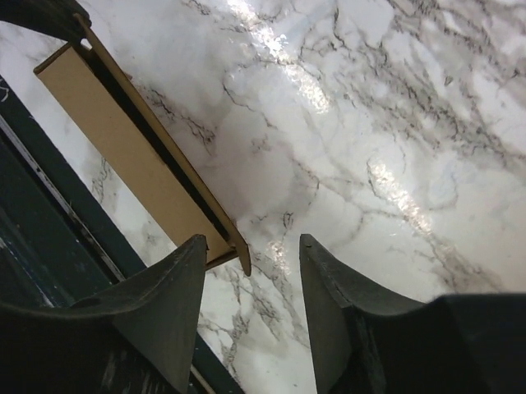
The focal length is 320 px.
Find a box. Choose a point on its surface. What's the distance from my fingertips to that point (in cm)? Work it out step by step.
Where the fingertips would meet: at (252, 241), depth ≈ 14.9 cm
Box: at (123, 144), depth ≈ 16.3 cm
Ahead = object depth - fingertip depth = 16.3 - 14.9 = 1.4 cm
Right of the fingertips ≈ -6.6 cm
Down from the fingertips ≈ -4.7 cm
Distance = √(ahead² + right² + down²) = √(1.4² + (-6.6)² + (-4.7)²) = 8.2 cm
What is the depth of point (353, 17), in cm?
22.8
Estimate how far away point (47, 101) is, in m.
0.274
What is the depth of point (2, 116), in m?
0.285
